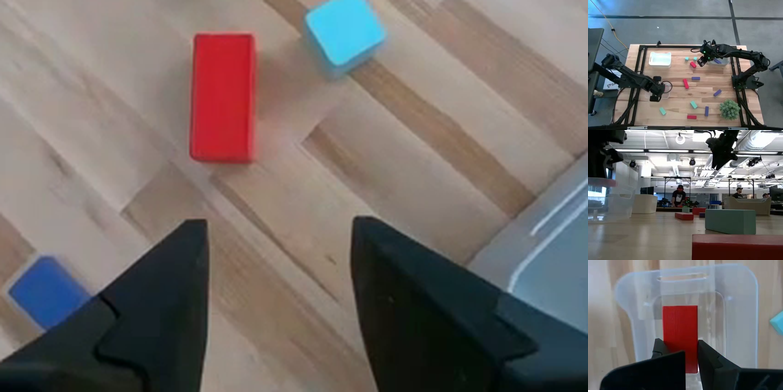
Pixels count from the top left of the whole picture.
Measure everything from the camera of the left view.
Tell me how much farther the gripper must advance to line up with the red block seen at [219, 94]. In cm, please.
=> 18.0
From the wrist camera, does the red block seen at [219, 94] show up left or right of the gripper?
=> left
